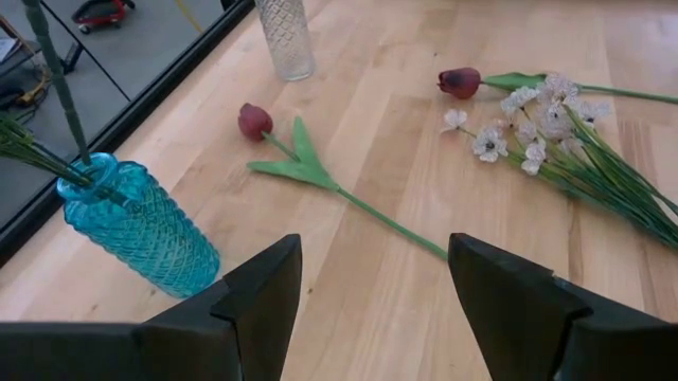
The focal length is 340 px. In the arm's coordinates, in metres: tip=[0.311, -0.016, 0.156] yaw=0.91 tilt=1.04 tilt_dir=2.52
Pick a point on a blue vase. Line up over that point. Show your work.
Blue vase: at (121, 211)
Where the gripper would land: (373, 371)
Offset right in the picture ≈ -0.148 m
Offset up in the picture ≈ 0.068 m
Picture right, in the arm's axes = (cos(yaw), sin(yaw)) = (cos(0.91), sin(0.91)) = (0.614, 0.790)
Picture up, in the arm's axes = (-sin(yaw), cos(yaw)) = (-0.790, 0.614)
Move = offset right × picture right + offset up × picture up = -0.148 × (0.614, 0.790) + 0.068 × (-0.790, 0.614) = (-0.145, -0.075) m
New position = tip + move = (0.311, -0.016) + (-0.145, -0.075) = (0.166, -0.091) m
Length of the move = √((-0.145)² + (-0.075)²) = 0.163 m
Lined up before the move (within 0.02 m)? 0.163 ≥ 0.02, so no
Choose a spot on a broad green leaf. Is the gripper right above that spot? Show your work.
Broad green leaf: at (510, 80)
Where the gripper would land: (373, 371)
Offset right in the picture ≈ 0.165 m
Offset up in the picture ≈ 0.276 m
Picture right, in the arm's axes = (cos(yaw), sin(yaw)) = (cos(0.91), sin(0.91)) = (0.614, 0.790)
Picture up, in the arm's axes = (-sin(yaw), cos(yaw)) = (-0.790, 0.614)
Move = offset right × picture right + offset up × picture up = 0.165 × (0.614, 0.790) + 0.276 × (-0.790, 0.614) = (-0.117, 0.300) m
New position = tip + move = (0.311, -0.016) + (-0.117, 0.300) = (0.194, 0.284) m
Length of the move = √((-0.117)² + 0.300²) = 0.322 m
Lined up (within 0.02 m)? 0.322 ≥ 0.02, so no
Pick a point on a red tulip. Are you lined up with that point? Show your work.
Red tulip: at (460, 79)
Where the gripper would land: (373, 371)
Offset right in the picture ≈ 0.111 m
Offset up in the picture ≈ 0.279 m
Picture right, in the arm's axes = (cos(yaw), sin(yaw)) = (cos(0.91), sin(0.91)) = (0.614, 0.790)
Picture up, in the arm's axes = (-sin(yaw), cos(yaw)) = (-0.790, 0.614)
Move = offset right × picture right + offset up × picture up = 0.111 × (0.614, 0.790) + 0.279 × (-0.790, 0.614) = (-0.152, 0.259) m
New position = tip + move = (0.311, -0.016) + (-0.152, 0.259) = (0.159, 0.243) m
Length of the move = √((-0.152)² + 0.259²) = 0.300 m
Lined up (within 0.02 m)? 0.300 ≥ 0.02, so no
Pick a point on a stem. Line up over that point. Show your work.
Stem: at (620, 91)
Where the gripper would land: (373, 371)
Offset right in the picture ≈ 0.284 m
Offset up in the picture ≈ 0.267 m
Picture right, in the arm's axes = (cos(yaw), sin(yaw)) = (cos(0.91), sin(0.91)) = (0.614, 0.790)
Picture up, in the arm's axes = (-sin(yaw), cos(yaw)) = (-0.790, 0.614)
Move = offset right × picture right + offset up × picture up = 0.284 × (0.614, 0.790) + 0.267 × (-0.790, 0.614) = (-0.037, 0.388) m
New position = tip + move = (0.311, -0.016) + (-0.037, 0.388) = (0.274, 0.372) m
Length of the move = √((-0.037)² + 0.388²) = 0.390 m
Lined up before the move (within 0.02 m)? 0.390 ≥ 0.02, so no
